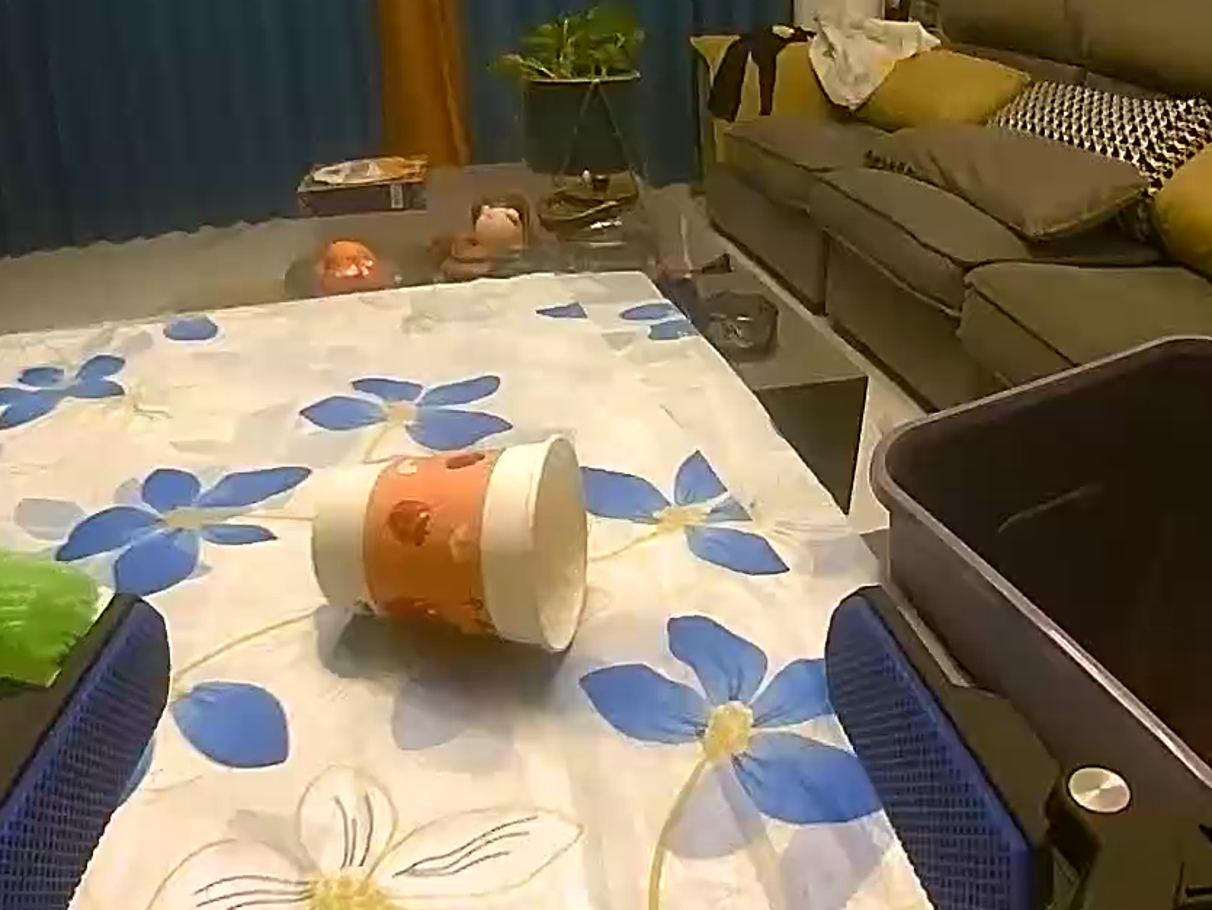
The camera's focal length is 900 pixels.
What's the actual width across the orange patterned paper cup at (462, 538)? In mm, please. 57
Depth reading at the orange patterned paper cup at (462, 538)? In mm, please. 274
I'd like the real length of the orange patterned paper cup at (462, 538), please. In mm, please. 92
